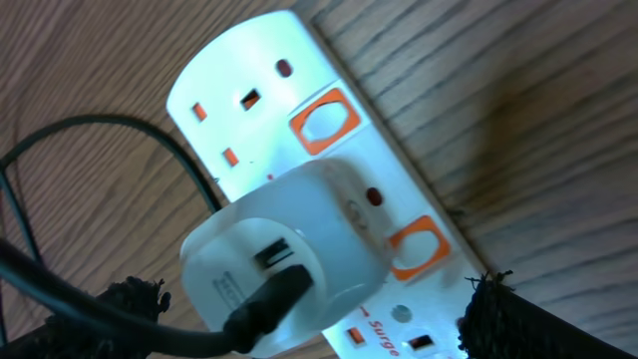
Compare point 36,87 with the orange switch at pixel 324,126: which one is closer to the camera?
the orange switch at pixel 324,126

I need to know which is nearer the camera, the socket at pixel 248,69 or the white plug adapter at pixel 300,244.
the white plug adapter

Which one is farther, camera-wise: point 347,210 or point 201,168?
point 201,168

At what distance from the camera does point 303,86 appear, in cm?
11.2cm

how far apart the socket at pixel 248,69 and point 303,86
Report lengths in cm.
2.2cm

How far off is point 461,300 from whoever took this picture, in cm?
11.1cm

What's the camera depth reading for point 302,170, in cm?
9.5cm

